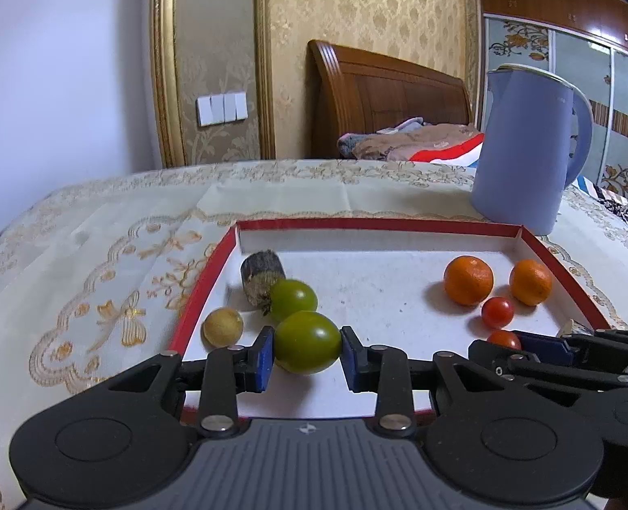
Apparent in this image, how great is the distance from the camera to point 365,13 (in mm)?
1144

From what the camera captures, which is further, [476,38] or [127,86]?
[476,38]

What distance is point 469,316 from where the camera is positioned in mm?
221

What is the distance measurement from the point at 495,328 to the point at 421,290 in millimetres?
74

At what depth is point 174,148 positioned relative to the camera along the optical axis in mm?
781

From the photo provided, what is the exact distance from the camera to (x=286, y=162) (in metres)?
0.575

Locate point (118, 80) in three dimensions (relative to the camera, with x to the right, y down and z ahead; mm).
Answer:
(-568, -516, 642)

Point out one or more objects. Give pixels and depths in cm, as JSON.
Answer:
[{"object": "yellowish round fruit", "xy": [223, 326], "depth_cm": 18.7}, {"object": "green tomato", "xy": [305, 341], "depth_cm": 13.4}, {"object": "red-rimmed white tray", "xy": [349, 224], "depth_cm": 29.0}]

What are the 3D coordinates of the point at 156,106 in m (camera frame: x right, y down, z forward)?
(-0.436, -0.419, 0.694)

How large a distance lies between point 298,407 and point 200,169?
1.728ft

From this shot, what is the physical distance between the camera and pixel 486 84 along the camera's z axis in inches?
107.26

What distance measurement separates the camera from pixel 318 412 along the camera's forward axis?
0.522ft

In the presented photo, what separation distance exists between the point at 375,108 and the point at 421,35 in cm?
92.7

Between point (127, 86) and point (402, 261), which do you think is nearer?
point (402, 261)

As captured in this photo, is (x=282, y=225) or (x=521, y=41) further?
(x=521, y=41)

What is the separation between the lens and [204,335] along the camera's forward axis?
189mm

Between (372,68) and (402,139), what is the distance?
418 millimetres

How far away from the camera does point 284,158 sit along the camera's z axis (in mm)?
1155
